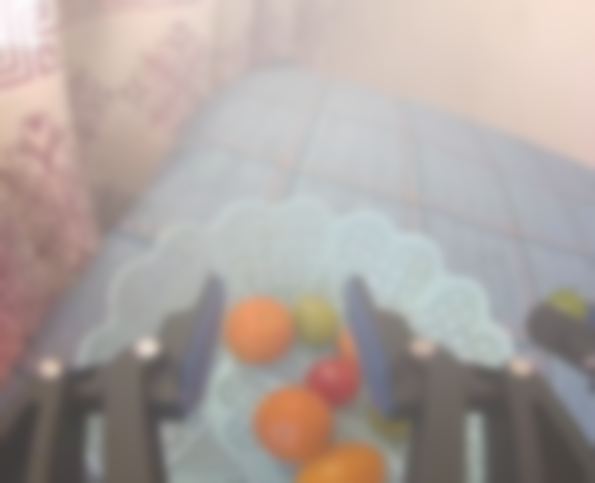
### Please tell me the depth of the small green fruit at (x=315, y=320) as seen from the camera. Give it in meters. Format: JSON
{"estimate_m": 0.194}

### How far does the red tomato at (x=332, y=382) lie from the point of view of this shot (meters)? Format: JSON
{"estimate_m": 0.167}

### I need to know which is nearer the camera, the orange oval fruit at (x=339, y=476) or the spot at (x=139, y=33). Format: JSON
{"estimate": "orange oval fruit at (x=339, y=476)"}

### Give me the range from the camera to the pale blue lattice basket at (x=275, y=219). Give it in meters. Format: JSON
{"estimate_m": 0.207}

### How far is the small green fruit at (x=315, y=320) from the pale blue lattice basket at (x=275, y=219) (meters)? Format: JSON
{"estimate_m": 0.066}

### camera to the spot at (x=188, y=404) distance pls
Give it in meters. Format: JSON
{"estimate_m": 0.070}

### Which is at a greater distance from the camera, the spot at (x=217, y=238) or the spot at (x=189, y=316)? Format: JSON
{"estimate": "spot at (x=217, y=238)"}

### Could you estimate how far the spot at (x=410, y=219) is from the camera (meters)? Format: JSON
{"estimate_m": 0.299}

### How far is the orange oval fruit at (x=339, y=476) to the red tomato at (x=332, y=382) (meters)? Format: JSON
{"estimate_m": 0.053}

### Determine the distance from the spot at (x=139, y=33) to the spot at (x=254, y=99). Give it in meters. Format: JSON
{"estimate_m": 0.169}

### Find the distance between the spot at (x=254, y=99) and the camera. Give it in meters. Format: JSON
{"estimate_m": 0.396}

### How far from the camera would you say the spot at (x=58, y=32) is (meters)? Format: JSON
{"estimate_m": 0.124}

